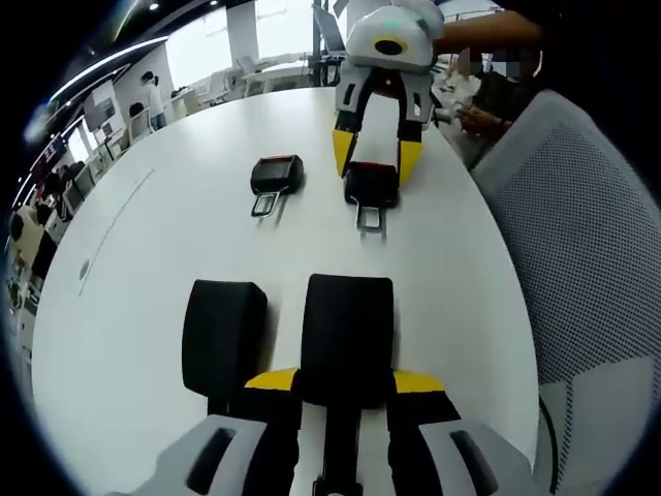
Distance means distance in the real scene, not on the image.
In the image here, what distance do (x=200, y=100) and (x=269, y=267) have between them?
162.63 inches

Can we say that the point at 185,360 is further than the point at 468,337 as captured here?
No

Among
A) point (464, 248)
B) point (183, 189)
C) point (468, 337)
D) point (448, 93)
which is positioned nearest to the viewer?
point (468, 337)

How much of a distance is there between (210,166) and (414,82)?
0.284m

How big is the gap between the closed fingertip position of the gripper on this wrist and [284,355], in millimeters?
43

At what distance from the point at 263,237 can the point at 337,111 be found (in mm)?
149

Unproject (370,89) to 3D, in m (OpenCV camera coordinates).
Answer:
(0.034, -0.191, 0.182)

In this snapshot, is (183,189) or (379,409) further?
(183,189)

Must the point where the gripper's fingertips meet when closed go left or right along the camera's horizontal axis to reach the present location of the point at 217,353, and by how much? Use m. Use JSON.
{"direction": "left", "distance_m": 0.075}

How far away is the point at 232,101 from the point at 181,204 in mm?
496

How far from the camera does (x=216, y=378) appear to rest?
0.329 feet

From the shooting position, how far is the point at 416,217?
0.196 meters

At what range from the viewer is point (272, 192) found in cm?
20.5

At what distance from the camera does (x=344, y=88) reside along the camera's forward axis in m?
0.175

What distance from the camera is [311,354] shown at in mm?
104

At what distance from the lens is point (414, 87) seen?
0.518ft

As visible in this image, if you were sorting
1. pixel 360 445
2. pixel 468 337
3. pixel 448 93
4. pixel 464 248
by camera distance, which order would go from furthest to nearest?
pixel 448 93 > pixel 464 248 > pixel 468 337 > pixel 360 445

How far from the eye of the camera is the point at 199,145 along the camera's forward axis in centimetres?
30.2

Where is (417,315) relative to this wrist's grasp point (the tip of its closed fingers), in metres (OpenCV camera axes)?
(0.053, -0.021, 0.032)

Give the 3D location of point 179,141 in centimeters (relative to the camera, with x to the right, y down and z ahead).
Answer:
(-36.2, -27.6, 33.6)

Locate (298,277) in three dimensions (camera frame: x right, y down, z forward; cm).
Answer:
(-3.0, 1.1, 16.2)

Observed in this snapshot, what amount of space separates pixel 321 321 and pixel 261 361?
5.8 centimetres

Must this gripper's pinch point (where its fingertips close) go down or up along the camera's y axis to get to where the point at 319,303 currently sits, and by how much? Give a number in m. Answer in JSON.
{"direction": "up", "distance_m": 0.037}

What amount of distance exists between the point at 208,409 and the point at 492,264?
0.252 metres

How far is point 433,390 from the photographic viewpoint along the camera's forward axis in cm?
7.7

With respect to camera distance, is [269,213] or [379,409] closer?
[379,409]

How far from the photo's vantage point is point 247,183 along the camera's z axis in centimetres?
22.4
